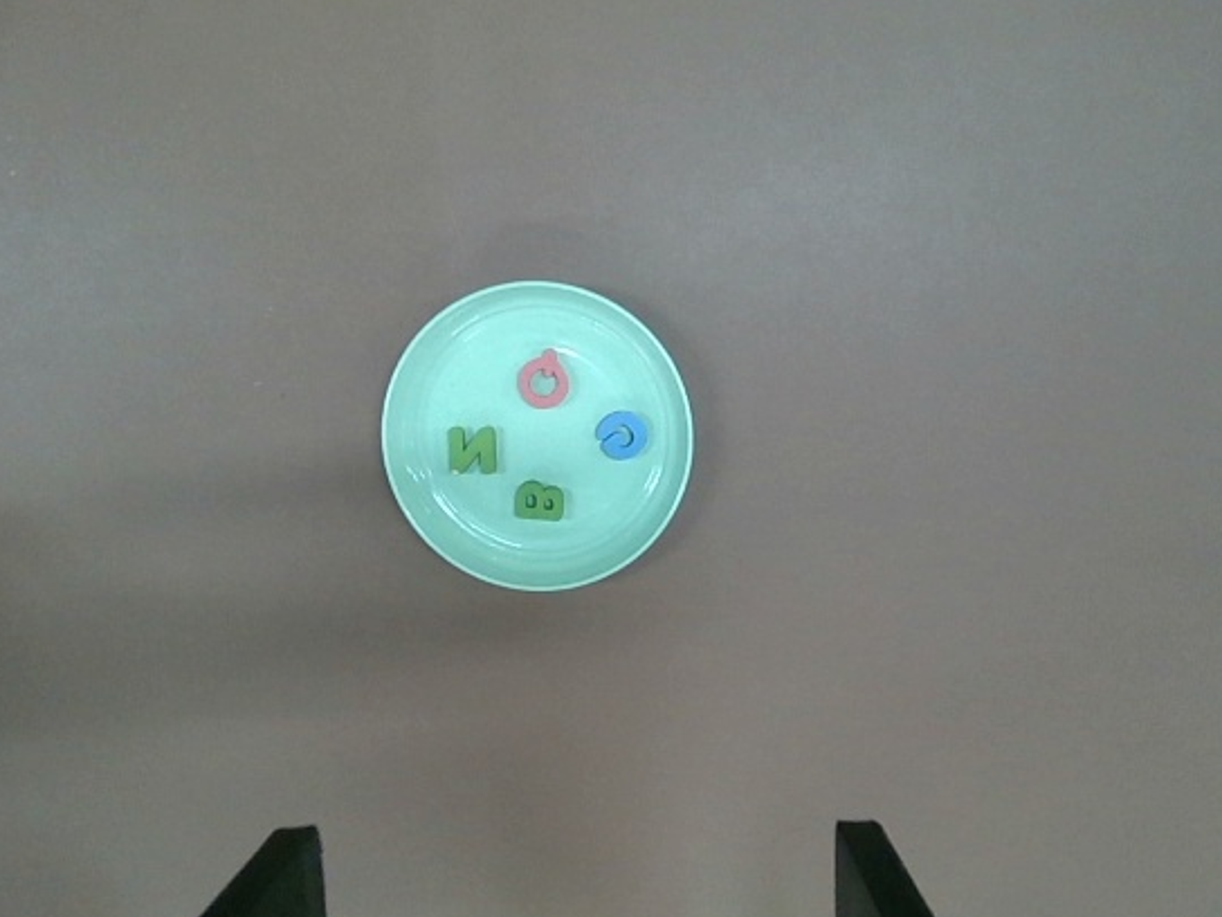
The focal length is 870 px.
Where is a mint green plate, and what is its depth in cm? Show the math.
Position in the image: (537, 407)
Edge pixels: (382, 436), (692, 436)
Size in the image = 692 - 382 = 310 px
Actual size ≈ 19.8 cm
Depth = focal length * actual size / size in the image = 870 * 19.8 / 310 = 55.6 cm
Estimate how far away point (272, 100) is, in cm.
53.3
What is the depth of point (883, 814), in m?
0.638
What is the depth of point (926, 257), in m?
0.551
